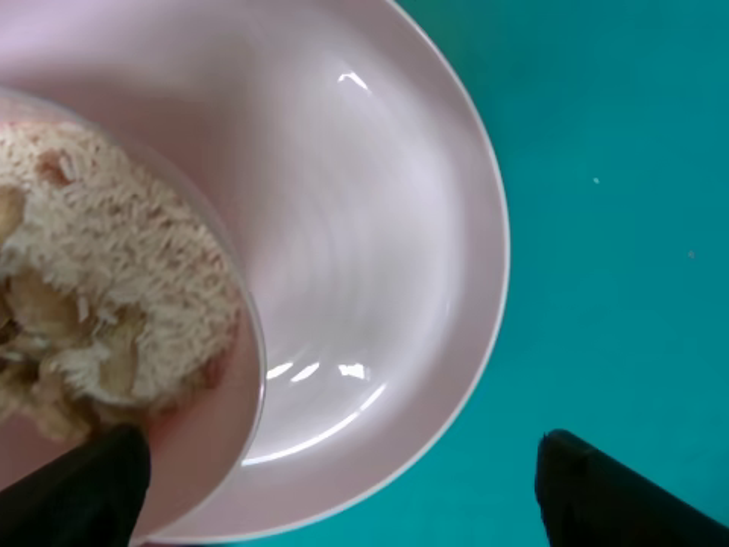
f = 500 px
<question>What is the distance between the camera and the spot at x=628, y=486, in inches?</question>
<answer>2.8 inches</answer>
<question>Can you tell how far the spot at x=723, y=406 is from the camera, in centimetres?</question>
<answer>20.3 centimetres</answer>
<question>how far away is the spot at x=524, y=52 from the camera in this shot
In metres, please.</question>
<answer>0.144 metres</answer>
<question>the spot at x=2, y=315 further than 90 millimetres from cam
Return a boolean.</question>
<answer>true</answer>
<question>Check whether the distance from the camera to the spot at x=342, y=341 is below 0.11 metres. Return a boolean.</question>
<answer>false</answer>
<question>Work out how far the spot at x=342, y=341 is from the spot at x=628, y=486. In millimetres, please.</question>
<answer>106 millimetres</answer>
